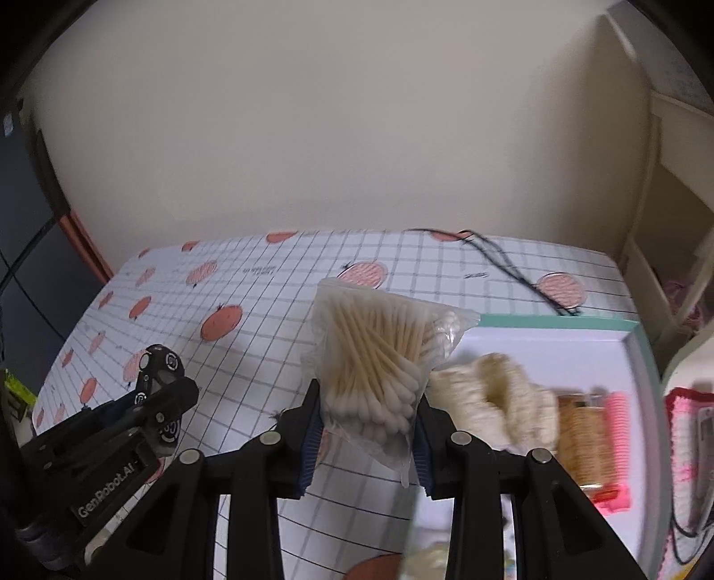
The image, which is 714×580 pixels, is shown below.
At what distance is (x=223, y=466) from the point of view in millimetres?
67

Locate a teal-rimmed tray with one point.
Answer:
[554, 320]

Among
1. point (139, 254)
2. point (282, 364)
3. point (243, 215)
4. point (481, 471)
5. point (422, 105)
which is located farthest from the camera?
point (139, 254)

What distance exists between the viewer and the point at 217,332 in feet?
1.09

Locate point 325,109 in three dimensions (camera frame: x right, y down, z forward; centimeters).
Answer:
(-5.9, -32.4, 34.5)

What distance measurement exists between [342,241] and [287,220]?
19.5cm

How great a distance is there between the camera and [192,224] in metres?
0.62

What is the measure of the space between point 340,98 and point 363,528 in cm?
52.0

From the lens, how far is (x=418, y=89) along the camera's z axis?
28.8 centimetres

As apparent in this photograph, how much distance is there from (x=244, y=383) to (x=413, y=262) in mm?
252

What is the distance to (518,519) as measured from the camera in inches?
2.10

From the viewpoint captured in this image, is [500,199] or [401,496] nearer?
[401,496]

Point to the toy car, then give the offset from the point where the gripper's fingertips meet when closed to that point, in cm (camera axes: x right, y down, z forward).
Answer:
(159,368), offset (-12.5, -0.3, 0.3)

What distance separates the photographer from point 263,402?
0.828 feet

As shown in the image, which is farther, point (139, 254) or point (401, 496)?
point (139, 254)

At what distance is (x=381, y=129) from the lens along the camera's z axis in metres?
0.35

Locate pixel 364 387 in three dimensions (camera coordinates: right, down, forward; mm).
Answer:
(1, 27, 100)

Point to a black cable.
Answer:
[513,268]

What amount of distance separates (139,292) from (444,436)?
685 mm

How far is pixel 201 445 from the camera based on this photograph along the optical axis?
226 millimetres
